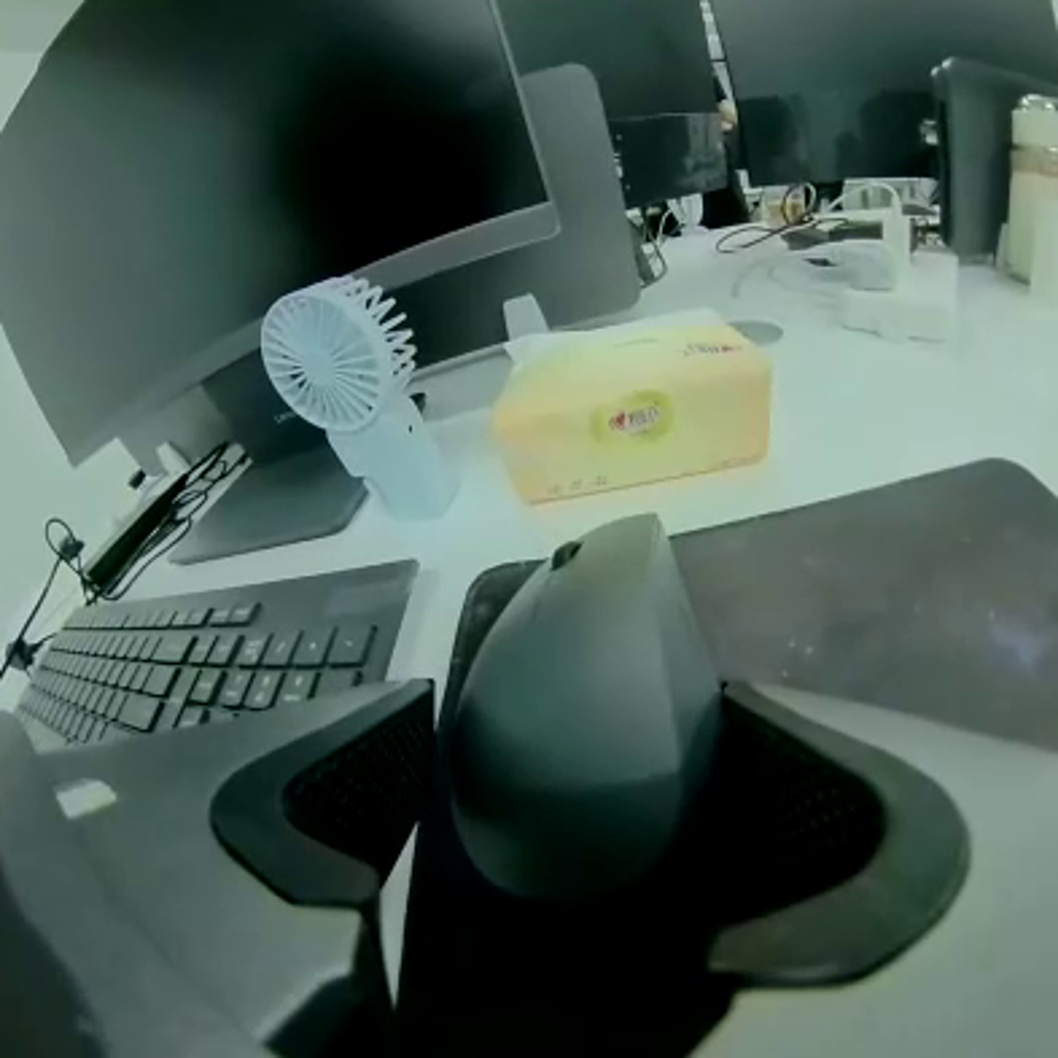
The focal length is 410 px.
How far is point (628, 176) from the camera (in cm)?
52.1
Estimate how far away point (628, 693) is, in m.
0.08
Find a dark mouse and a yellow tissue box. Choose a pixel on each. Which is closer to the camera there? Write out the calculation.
Dark mouse: pixel (582, 736), depth ≈ 7.7 cm
Yellow tissue box: pixel (625, 410), depth ≈ 16.7 cm
Depths: 7.7 < 16.7
Closer: dark mouse
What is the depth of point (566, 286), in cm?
36.9
